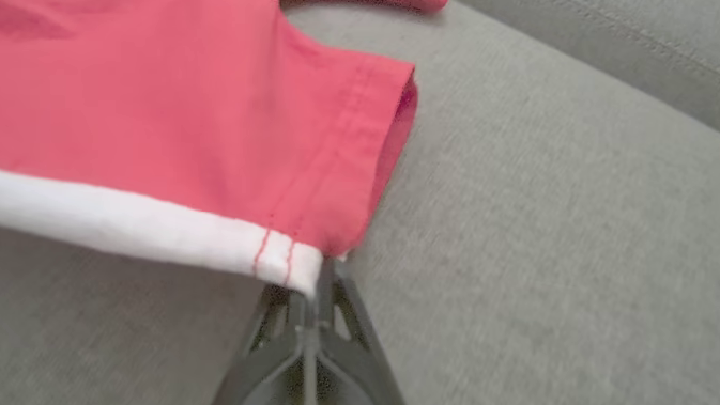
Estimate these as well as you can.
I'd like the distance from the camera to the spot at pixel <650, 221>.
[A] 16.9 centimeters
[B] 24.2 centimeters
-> B
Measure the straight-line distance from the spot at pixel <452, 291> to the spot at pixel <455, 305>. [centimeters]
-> 0.5 centimeters.
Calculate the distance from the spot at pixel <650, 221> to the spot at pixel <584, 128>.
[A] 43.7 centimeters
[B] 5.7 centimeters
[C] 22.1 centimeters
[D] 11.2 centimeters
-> B
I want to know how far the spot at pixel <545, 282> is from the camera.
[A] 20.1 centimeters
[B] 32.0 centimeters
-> A
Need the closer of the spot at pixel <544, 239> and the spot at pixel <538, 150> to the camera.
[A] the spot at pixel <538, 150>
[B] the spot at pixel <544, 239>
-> B
